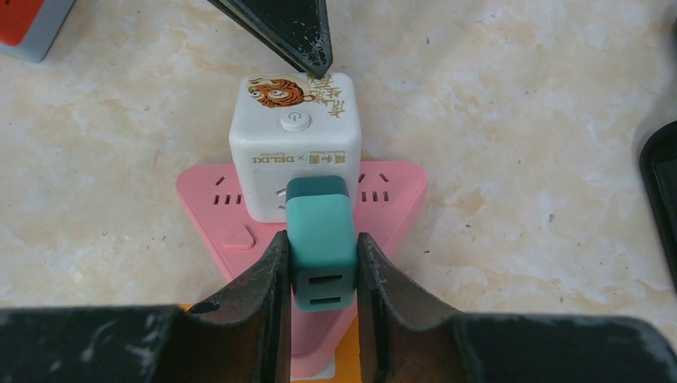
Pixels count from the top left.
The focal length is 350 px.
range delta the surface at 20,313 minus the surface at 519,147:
-21.4 centimetres
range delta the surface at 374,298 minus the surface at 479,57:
-17.3 centimetres
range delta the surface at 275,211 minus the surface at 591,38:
-9.4 centimetres
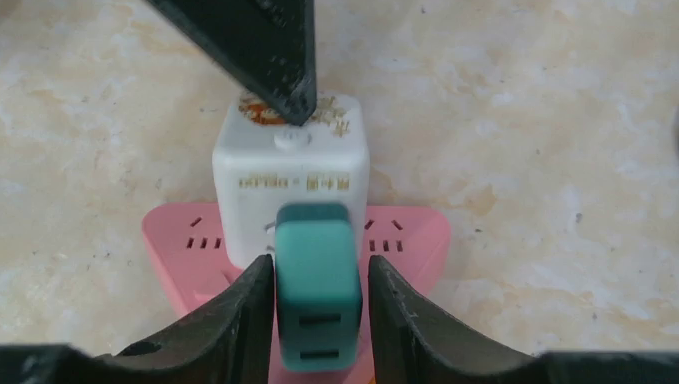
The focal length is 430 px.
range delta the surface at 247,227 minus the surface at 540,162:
-9.4 centimetres
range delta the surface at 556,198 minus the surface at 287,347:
11.6 centimetres
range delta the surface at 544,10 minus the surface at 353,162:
12.8 centimetres
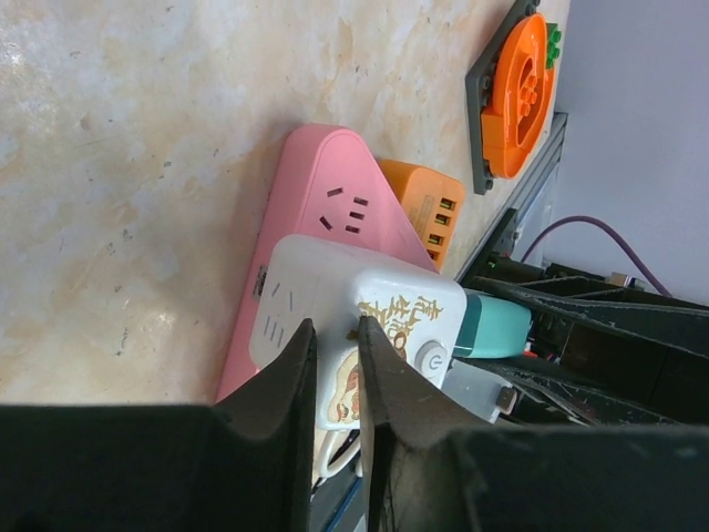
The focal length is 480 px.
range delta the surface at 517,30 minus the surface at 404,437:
29.8 centimetres
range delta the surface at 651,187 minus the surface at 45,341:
55.2 centimetres
